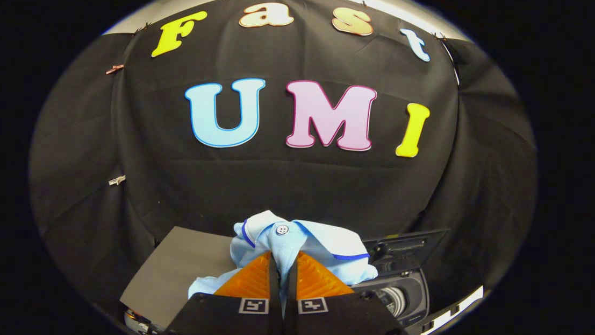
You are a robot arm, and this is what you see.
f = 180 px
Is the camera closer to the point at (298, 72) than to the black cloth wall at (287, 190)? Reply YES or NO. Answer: YES
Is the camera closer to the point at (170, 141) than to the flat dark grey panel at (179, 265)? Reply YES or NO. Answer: NO
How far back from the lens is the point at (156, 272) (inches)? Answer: 7 inches
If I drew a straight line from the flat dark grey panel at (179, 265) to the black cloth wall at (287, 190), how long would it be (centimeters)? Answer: 59 centimeters
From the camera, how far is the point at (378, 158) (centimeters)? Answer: 74 centimeters
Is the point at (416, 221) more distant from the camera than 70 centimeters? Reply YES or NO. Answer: YES
